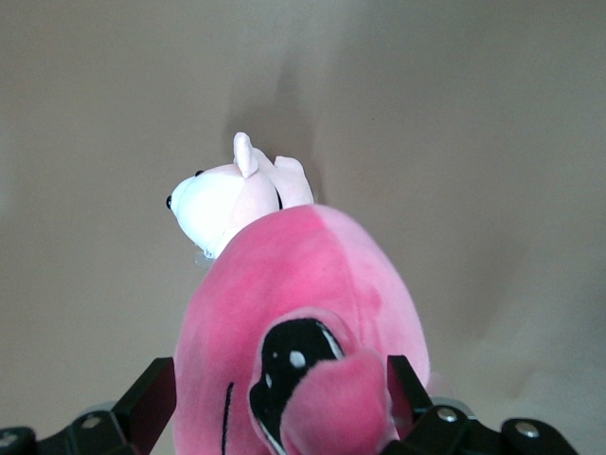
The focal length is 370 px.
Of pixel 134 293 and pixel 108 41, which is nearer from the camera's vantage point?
pixel 108 41

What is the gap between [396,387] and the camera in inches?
5.18

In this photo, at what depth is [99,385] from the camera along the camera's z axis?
651mm

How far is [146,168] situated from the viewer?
511mm

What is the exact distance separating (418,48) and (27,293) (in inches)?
27.05

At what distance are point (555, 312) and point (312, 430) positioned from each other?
23.30 inches

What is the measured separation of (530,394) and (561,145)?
16.89 inches

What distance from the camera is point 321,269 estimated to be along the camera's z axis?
0.170m

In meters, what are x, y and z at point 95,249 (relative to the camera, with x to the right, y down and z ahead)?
(-0.322, 0.032, 0.557)

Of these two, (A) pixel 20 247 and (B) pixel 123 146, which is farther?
(A) pixel 20 247

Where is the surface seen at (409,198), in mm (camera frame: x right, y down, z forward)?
(147, -43, 516)

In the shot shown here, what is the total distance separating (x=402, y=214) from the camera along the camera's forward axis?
525 millimetres

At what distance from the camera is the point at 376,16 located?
438mm

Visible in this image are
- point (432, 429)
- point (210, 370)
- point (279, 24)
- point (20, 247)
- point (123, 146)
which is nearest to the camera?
point (432, 429)

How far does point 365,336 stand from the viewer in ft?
0.505

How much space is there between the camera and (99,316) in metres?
0.599

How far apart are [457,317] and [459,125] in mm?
297

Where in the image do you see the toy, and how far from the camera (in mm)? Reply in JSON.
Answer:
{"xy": [303, 283], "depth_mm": 167}
